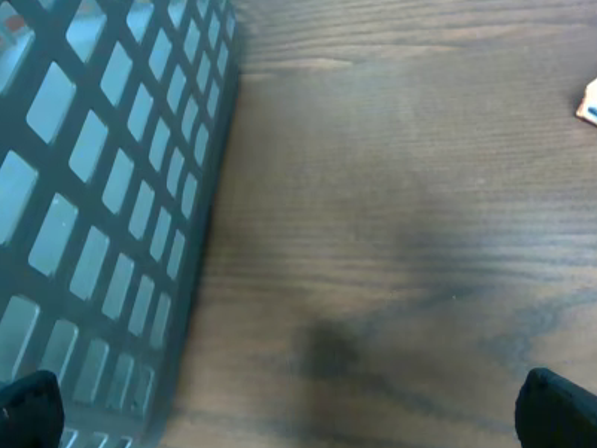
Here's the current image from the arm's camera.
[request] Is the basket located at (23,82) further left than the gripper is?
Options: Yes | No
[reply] Yes
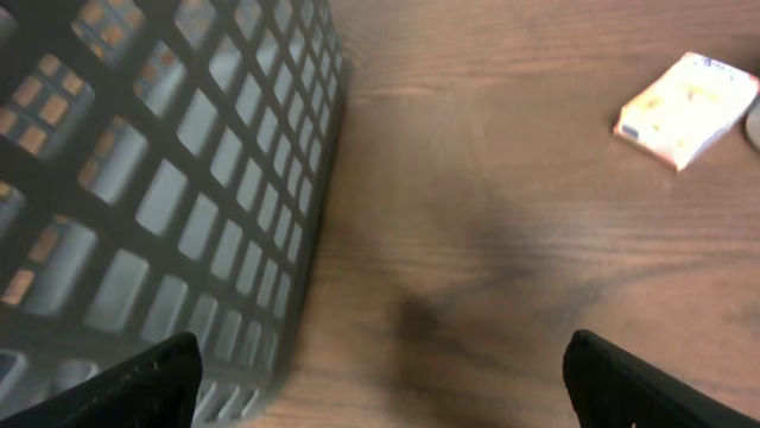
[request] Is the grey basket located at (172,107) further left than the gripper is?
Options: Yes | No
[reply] Yes
